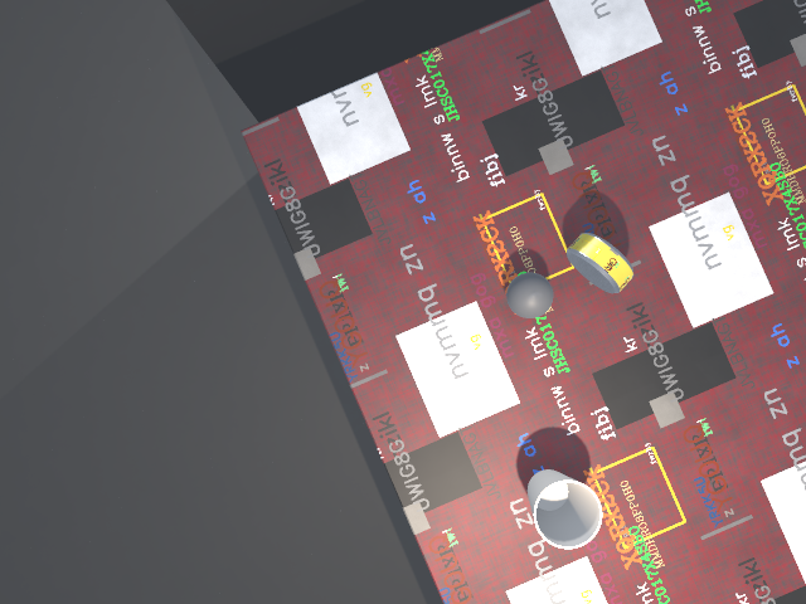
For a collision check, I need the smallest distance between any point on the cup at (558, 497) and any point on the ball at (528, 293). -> 19.9cm
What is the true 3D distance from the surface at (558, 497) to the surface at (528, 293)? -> 28.0cm
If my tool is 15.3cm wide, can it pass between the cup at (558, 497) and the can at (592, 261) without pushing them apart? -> yes
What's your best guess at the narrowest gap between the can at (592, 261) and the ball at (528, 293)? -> 4.1cm
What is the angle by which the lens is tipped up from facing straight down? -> 1°
